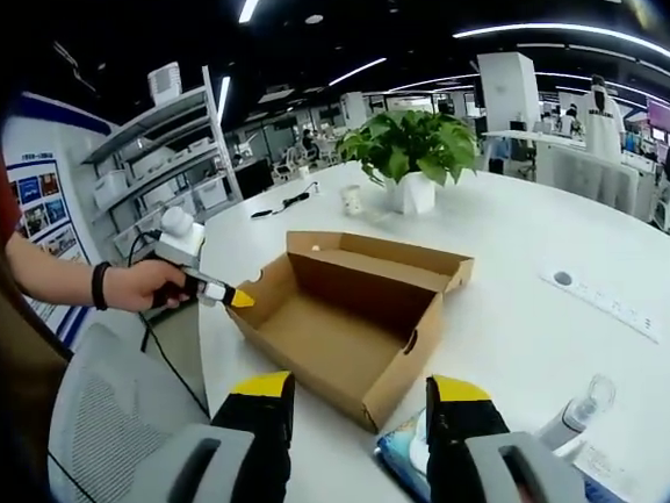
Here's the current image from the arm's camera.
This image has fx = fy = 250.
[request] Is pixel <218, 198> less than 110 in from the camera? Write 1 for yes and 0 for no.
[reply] 1
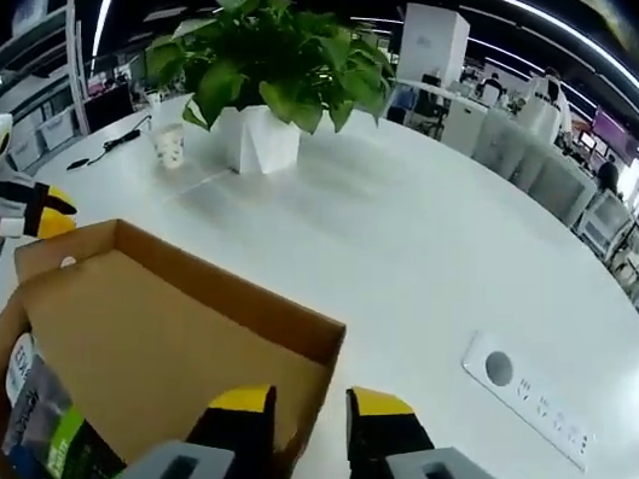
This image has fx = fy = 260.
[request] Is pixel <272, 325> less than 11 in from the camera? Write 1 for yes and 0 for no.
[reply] 1
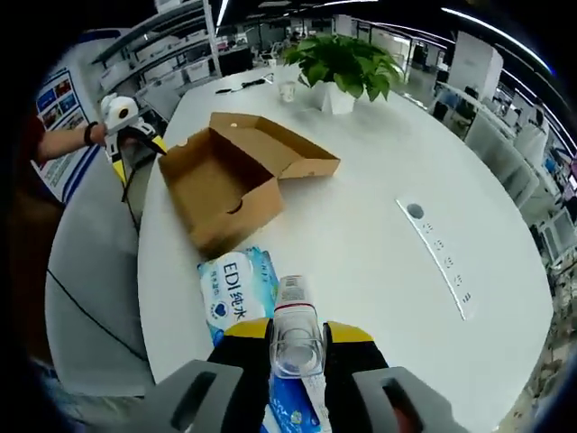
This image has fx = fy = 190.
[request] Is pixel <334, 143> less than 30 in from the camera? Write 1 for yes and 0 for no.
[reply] 1
